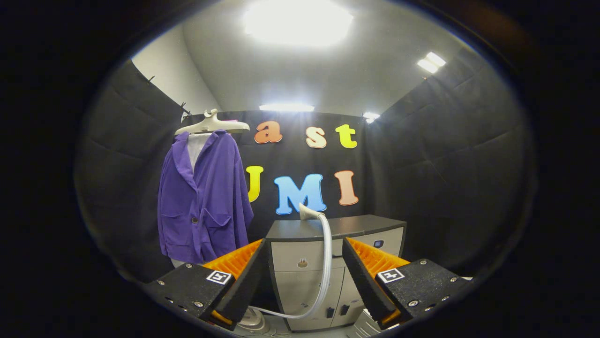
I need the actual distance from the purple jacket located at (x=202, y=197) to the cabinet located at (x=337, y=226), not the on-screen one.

0.52 metres

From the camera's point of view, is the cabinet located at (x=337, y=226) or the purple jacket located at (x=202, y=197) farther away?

the cabinet

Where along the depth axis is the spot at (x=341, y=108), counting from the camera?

3.03 metres

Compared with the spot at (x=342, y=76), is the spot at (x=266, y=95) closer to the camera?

no

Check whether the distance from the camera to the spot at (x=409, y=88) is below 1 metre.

no

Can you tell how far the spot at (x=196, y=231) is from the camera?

0.39 metres

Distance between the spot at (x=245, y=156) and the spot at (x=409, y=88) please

3.07 metres

